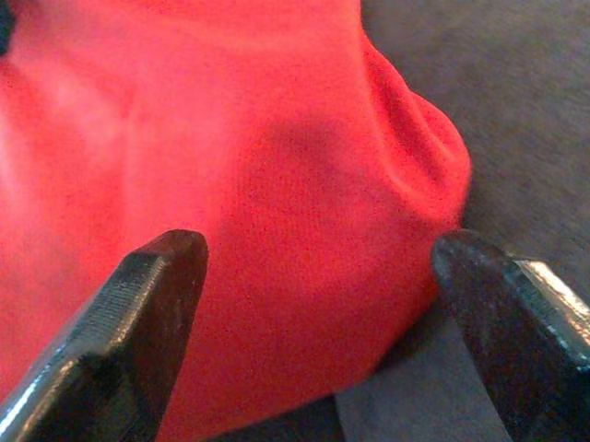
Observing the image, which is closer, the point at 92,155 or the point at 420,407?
the point at 420,407

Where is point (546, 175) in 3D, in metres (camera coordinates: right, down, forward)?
(0.101, -0.019, 0.152)

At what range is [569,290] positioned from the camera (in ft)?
0.215

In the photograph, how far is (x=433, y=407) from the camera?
155 mm

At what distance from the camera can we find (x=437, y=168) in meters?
0.140

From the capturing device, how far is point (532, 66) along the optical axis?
18.5 cm

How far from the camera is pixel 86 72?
0.241m

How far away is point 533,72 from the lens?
183mm

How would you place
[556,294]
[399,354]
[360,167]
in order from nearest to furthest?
[556,294] → [360,167] → [399,354]

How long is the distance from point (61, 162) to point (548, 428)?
23.8cm

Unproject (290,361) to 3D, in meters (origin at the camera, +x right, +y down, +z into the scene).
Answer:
(-0.003, 0.056, 0.150)

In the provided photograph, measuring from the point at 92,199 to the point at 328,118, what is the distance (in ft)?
0.408

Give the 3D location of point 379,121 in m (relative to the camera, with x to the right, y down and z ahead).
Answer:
(0.033, -0.041, 0.155)

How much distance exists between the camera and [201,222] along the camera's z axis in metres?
0.147

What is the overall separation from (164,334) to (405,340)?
12.3 centimetres

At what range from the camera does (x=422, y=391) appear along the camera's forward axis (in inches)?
6.28

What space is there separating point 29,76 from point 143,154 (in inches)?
6.65

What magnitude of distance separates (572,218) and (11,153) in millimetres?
301

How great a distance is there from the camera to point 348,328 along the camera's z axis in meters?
0.144

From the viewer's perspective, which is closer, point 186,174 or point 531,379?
point 531,379

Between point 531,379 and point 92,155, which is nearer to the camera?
point 531,379

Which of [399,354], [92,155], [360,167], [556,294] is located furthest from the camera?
[92,155]

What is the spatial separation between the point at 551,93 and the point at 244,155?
0.144 m
